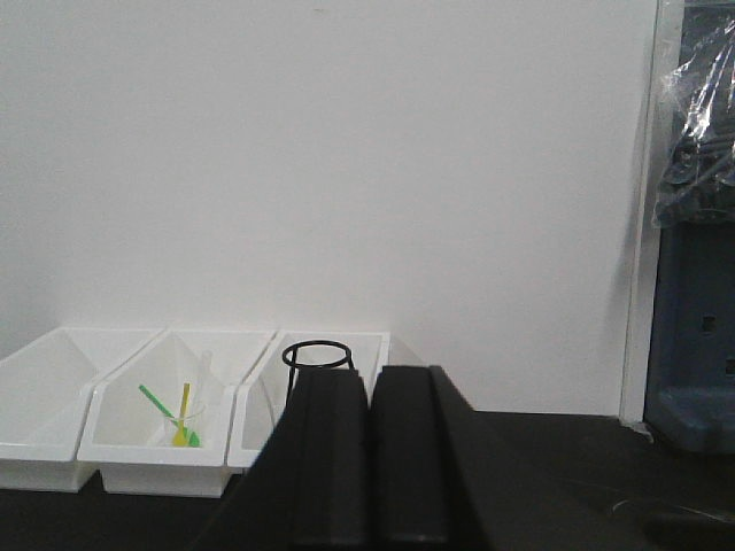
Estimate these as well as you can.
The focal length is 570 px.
Input: the depth at the spot at pixel 187,154?
a) 38.2 centimetres
b) 74.4 centimetres
Output: b) 74.4 centimetres
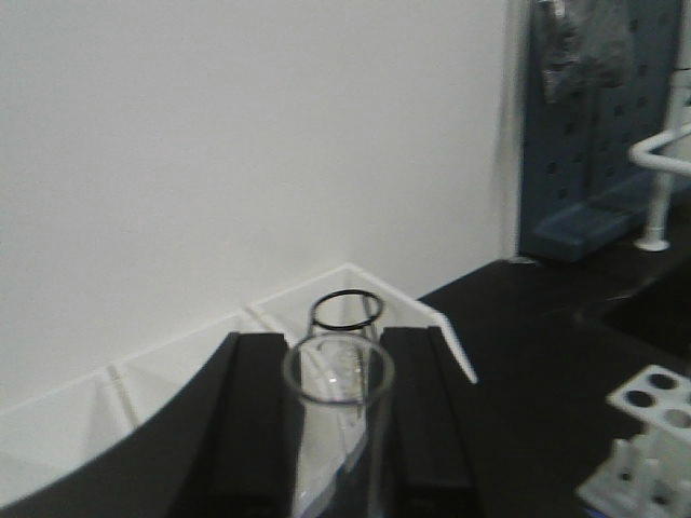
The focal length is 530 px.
Input: the depth at the spot at pixel 112,105?
a) 50.7 centimetres
b) 84.5 centimetres
Output: a) 50.7 centimetres
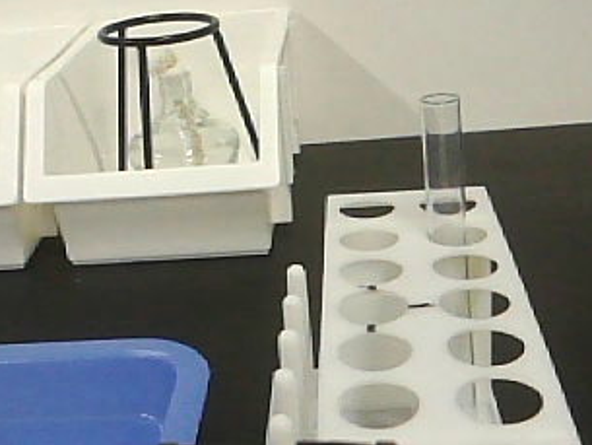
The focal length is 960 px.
Input: the depth at the spot at pixel 394,88?
a) 77.3 centimetres
b) 43.8 centimetres
Output: a) 77.3 centimetres
